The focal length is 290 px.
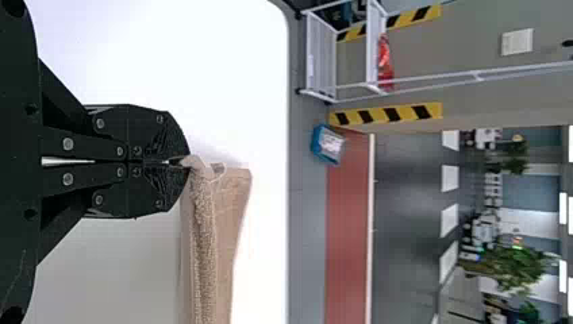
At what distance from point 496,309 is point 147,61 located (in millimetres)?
9669

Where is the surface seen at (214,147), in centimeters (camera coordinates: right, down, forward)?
(-10.9, -1.9, 44.1)

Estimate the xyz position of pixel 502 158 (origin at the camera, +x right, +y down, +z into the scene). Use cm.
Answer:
(863.1, -8.4, 1161.9)

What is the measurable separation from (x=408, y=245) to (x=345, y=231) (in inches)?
79.89

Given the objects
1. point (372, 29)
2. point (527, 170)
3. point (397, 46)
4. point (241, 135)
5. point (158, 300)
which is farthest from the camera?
point (527, 170)

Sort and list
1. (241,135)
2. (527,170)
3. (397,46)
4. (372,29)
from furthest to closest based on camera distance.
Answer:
1. (527,170)
2. (397,46)
3. (372,29)
4. (241,135)

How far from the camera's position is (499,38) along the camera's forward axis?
5.286 ft

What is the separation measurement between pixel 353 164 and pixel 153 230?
2.42 m

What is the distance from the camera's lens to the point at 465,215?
8177 mm

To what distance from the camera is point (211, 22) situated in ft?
1.43

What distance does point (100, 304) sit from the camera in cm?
31.7

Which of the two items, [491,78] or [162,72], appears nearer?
[162,72]

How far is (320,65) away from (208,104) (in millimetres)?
1769

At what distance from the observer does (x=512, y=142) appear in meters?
11.35

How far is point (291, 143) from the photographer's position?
6.300 ft

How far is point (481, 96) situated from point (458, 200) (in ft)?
22.38

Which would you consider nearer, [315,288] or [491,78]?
[491,78]

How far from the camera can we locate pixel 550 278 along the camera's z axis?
30.830ft

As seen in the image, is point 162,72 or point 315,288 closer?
point 162,72

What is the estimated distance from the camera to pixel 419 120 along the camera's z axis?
2.00m

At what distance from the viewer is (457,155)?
7196 millimetres

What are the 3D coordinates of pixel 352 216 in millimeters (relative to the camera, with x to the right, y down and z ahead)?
(592, 508, 2653)

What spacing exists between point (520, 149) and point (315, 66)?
1250.9 cm
